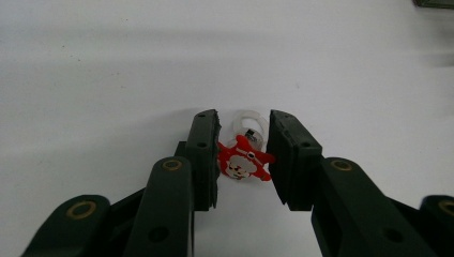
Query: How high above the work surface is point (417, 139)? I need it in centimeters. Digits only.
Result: 0.0
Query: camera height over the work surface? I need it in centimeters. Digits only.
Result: 11.0
